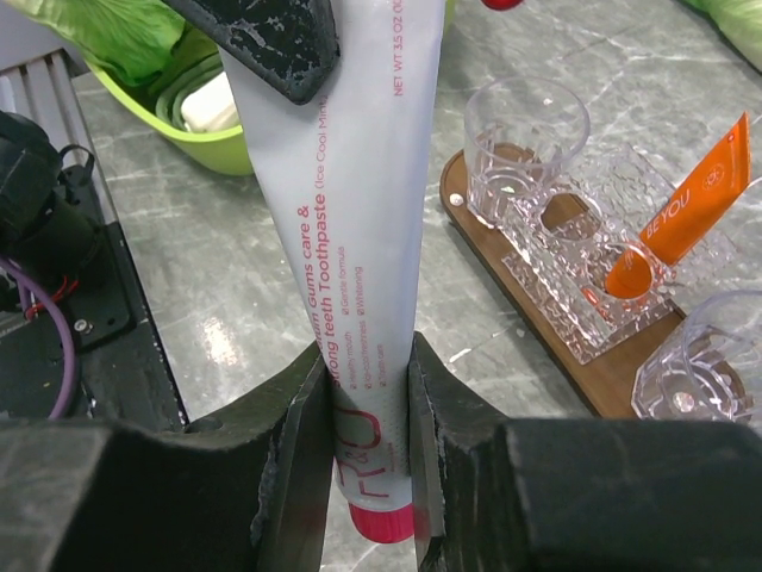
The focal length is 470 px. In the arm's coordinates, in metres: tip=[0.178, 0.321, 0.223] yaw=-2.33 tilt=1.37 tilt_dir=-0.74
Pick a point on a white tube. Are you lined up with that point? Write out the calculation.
White tube: pixel (345, 216)
Where the gripper would land, going straight down: (373, 341)
Offset right in the image ≈ 0.001 m
Offset up in the image ≈ 0.003 m
Image right, in the arm's axes = (cos(yaw), sin(yaw)) = (cos(-2.33), sin(-2.33)) = (-0.688, -0.725)
Image up, in the arm's axes = (-sin(yaw), cos(yaw)) = (0.725, -0.688)
Move = offset right · image right + offset up · image up = 0.001 · (-0.688, -0.725) + 0.003 · (0.725, -0.688) = (0.001, -0.003) m
Target = tip + move = (0.178, 0.321) + (0.001, -0.003) = (0.179, 0.318) m
Distance to move = √(0.001² + (-0.003)²) = 0.003 m
Lined up (within 0.02 m)? 0.003 < 0.02, so yes
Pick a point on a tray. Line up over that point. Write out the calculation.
Tray: pixel (457, 203)
Where the gripper would land, going straight down: (373, 341)
Offset right in the image ≈ 0.046 m
Offset up in the image ≈ 0.193 m
Image right, in the arm's axes = (cos(yaw), sin(yaw)) = (cos(-2.33), sin(-2.33)) = (-0.688, -0.725)
Image up, in the arm's axes = (-sin(yaw), cos(yaw)) = (0.725, -0.688)
Move = offset right · image right + offset up · image up = 0.046 · (-0.688, -0.725) + 0.193 · (0.725, -0.688) = (0.108, -0.166) m
Target = tip + move = (0.178, 0.321) + (0.108, -0.166) = (0.286, 0.155) m
Distance to move = √(0.108² + (-0.166)²) = 0.198 m
Already lined up (within 0.02 m)? 0.198 ≥ 0.02, so no
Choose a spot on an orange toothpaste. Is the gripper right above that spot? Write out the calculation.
Orange toothpaste: pixel (697, 203)
Where the gripper would land, going straight down: (373, 341)
Offset right in the image ≈ 0.159 m
Offset up in the image ≈ 0.097 m
Image right, in the arm's axes = (cos(yaw), sin(yaw)) = (cos(-2.33), sin(-2.33)) = (-0.688, -0.725)
Image up, in the arm's axes = (-sin(yaw), cos(yaw)) = (0.725, -0.688)
Move = offset right · image right + offset up · image up = 0.159 · (-0.688, -0.725) + 0.097 · (0.725, -0.688) = (-0.039, -0.182) m
Target = tip + move = (0.178, 0.321) + (-0.039, -0.182) = (0.139, 0.139) m
Distance to move = √((-0.039)² + (-0.182)²) = 0.186 m
Lined up (within 0.02 m)? 0.186 ≥ 0.02, so no
